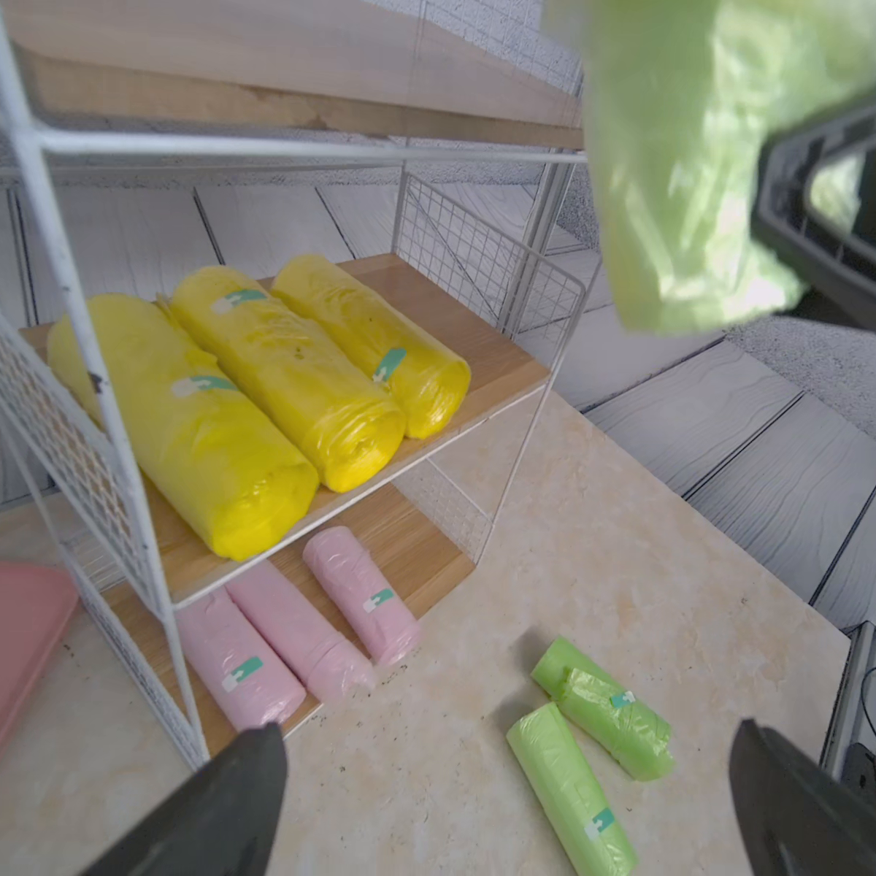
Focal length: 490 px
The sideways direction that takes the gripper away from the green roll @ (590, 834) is left.
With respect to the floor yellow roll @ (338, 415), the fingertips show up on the right side of the frame.
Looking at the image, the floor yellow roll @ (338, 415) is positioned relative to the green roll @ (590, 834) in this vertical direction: up.
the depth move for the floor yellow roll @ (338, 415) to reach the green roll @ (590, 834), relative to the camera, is farther
